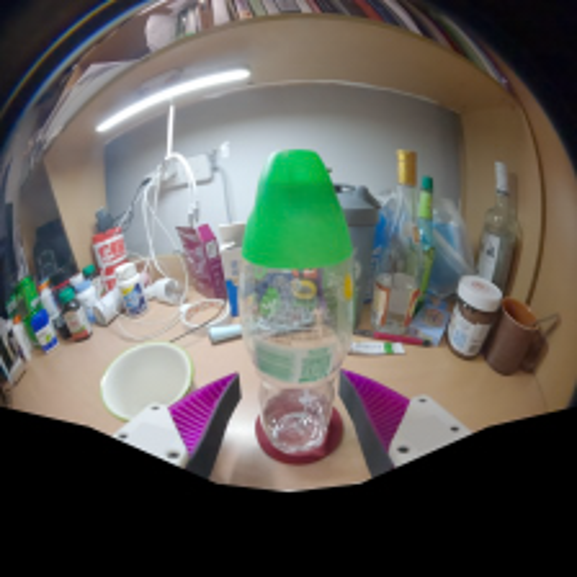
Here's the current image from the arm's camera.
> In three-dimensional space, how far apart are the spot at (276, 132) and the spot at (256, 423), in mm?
Around 598 millimeters.
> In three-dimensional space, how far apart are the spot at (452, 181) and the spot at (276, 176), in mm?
Around 646 millimeters.
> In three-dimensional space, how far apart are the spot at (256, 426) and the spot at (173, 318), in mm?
Around 287 millimeters.
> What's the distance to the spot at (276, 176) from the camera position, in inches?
Around 3.3 inches.
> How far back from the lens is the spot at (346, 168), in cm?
Around 49.7 centimeters.
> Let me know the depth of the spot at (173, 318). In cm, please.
Around 39.9 centimeters.
